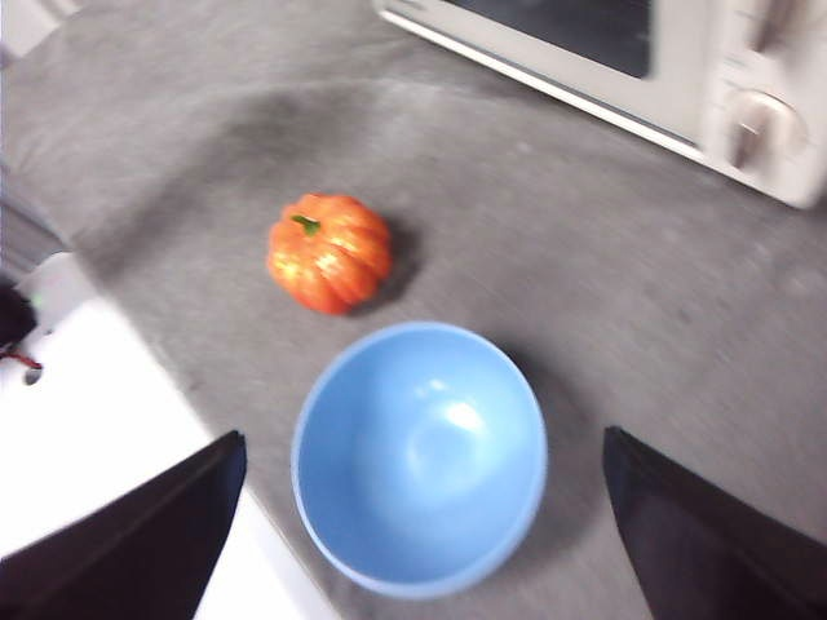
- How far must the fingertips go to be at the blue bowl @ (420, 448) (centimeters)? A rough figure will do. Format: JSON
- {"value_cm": 24}
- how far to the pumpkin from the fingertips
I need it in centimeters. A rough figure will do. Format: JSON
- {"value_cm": 27}
